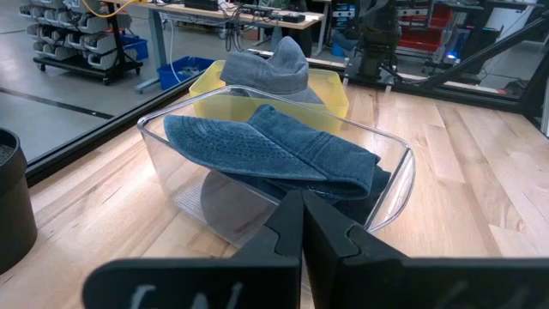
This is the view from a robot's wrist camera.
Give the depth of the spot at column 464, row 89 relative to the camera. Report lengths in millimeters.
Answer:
730 millimeters
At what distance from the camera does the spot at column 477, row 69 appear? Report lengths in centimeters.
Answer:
68.9 centimeters
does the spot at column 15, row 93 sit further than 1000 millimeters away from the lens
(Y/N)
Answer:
Y
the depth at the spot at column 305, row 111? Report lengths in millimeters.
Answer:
439 millimeters
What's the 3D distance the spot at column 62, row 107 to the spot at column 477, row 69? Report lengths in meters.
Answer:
2.874 meters
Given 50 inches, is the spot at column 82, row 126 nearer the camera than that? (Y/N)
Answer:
N
